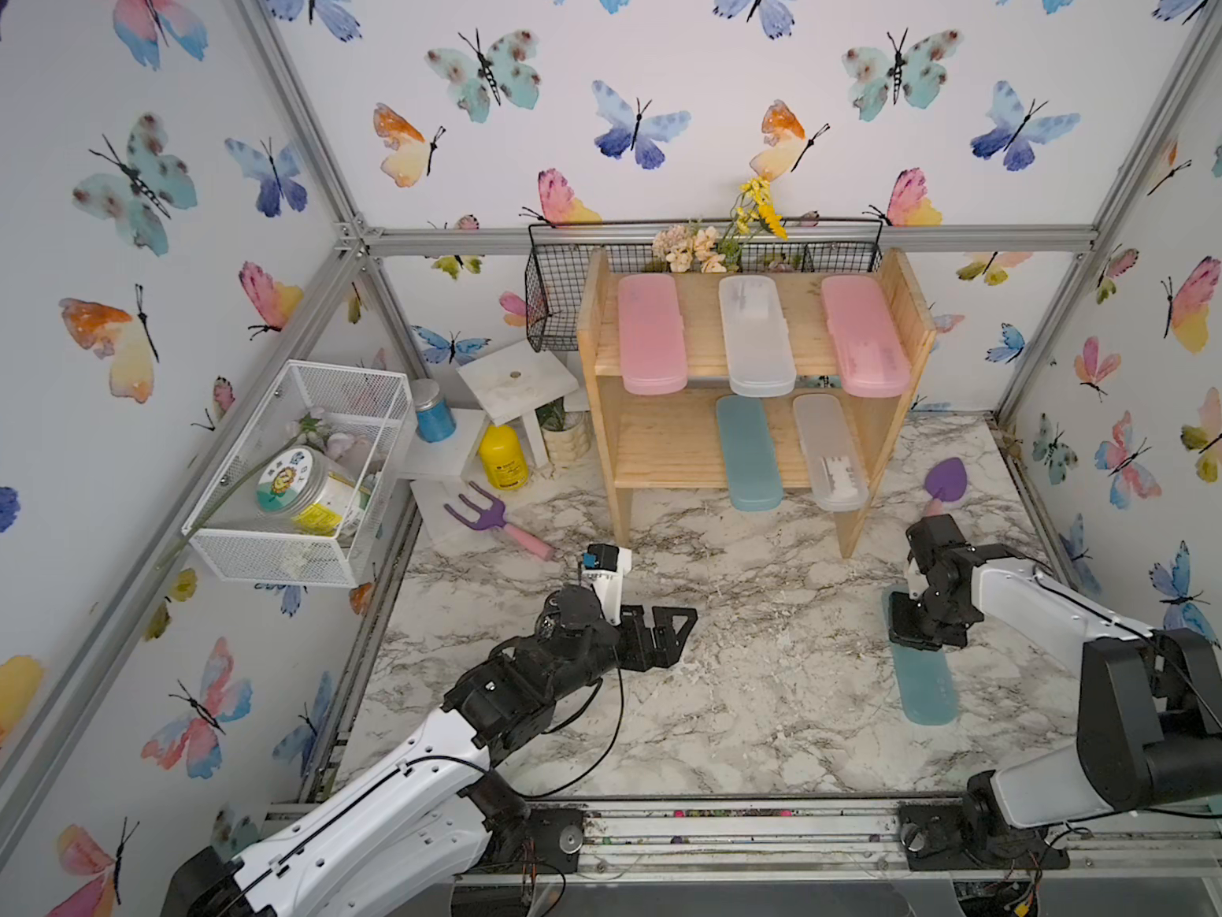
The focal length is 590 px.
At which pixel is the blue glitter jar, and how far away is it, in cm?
(435, 420), 96.2 cm
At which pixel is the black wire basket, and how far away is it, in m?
(557, 249), 0.943 m
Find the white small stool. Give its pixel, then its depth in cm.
(515, 381), 97.3 cm
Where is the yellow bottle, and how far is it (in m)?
(502, 461), 1.035 m
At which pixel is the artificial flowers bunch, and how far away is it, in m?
(683, 249), 0.839 m
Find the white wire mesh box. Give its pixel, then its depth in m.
(302, 496), 0.634 m
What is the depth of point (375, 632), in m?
0.978
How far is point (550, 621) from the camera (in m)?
0.565
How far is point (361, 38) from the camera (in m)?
0.766
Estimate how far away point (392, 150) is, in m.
0.868
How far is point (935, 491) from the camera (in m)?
1.114
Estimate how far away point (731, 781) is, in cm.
80.3
